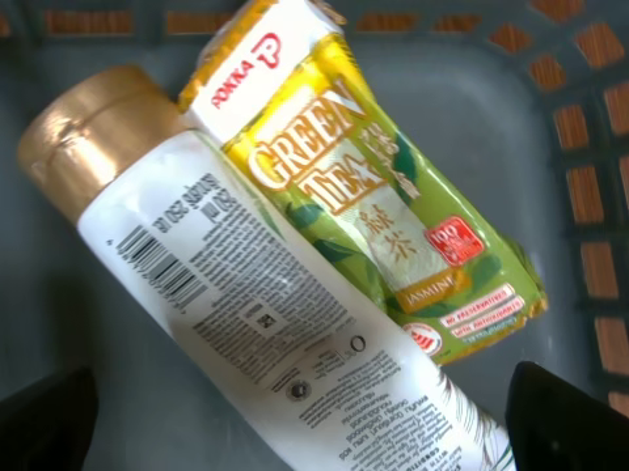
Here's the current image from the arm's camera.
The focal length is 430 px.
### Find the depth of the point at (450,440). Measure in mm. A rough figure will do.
124 mm.

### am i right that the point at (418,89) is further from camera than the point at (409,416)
Yep.

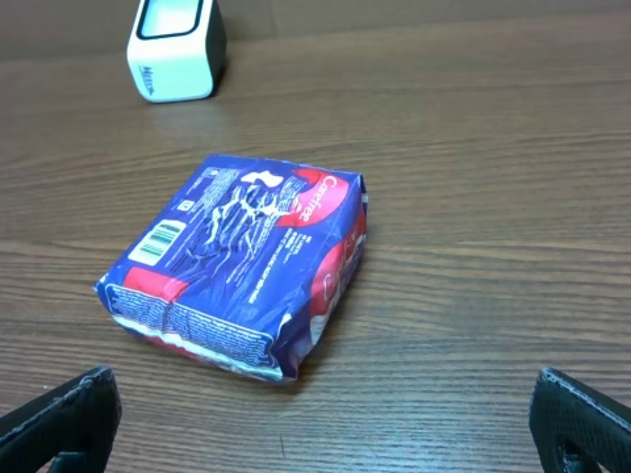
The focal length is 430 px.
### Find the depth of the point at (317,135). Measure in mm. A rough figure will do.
399 mm.

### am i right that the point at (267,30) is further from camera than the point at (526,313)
Yep.

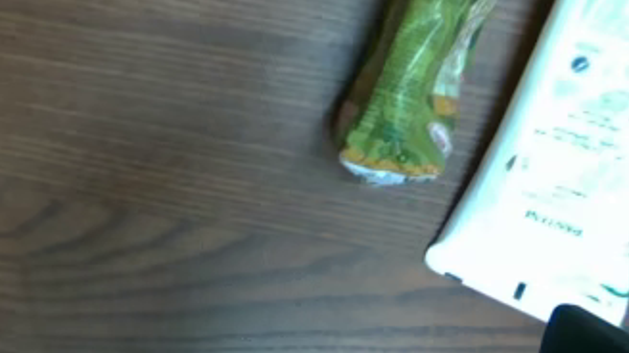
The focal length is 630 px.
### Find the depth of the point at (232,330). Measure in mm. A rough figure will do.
296 mm.

